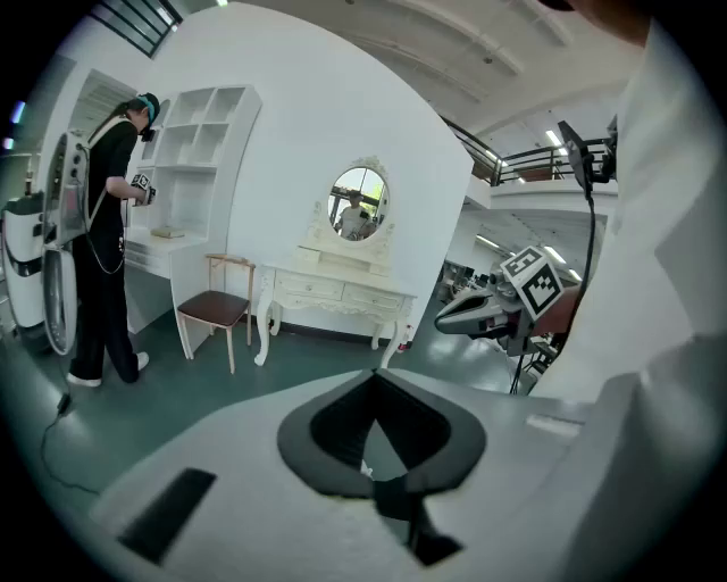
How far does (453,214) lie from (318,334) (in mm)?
1733

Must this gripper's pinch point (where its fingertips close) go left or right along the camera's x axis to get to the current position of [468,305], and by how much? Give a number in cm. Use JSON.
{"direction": "right", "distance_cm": 15.9}

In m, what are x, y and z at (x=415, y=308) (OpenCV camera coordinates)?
(0.503, 0.191, 1.725)

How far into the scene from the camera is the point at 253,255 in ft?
4.11

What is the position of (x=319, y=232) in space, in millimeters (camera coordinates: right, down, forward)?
(-355, -441, 1246)

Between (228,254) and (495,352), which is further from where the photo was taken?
(495,352)

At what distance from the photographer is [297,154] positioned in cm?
104.5

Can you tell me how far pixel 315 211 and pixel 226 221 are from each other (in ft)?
2.42

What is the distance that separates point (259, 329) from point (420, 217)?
4.983 feet

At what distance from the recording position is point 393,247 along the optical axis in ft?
4.69

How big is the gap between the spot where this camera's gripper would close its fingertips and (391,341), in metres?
1.25

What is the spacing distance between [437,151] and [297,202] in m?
1.27

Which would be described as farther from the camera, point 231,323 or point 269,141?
point 269,141

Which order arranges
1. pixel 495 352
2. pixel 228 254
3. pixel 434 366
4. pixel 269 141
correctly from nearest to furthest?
pixel 269 141 → pixel 228 254 → pixel 434 366 → pixel 495 352

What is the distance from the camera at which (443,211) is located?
141.4 cm

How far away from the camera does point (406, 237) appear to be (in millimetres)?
1424

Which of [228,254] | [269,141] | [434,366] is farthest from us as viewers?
[434,366]

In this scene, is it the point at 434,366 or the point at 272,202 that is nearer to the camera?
the point at 272,202

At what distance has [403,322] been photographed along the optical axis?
1.20 metres

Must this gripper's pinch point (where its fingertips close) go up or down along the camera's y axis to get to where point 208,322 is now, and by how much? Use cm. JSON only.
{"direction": "down", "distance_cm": 12.8}

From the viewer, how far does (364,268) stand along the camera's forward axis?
4.529 feet

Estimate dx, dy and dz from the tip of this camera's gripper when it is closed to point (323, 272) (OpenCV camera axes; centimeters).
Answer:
(-26.9, -16.2, 90.5)

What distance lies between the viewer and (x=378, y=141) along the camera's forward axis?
1093mm

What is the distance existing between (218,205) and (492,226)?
17.959 feet

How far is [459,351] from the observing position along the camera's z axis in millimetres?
2023

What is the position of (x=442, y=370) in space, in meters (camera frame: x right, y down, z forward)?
(0.798, 0.840, 1.622)

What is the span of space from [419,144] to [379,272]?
1.14 metres
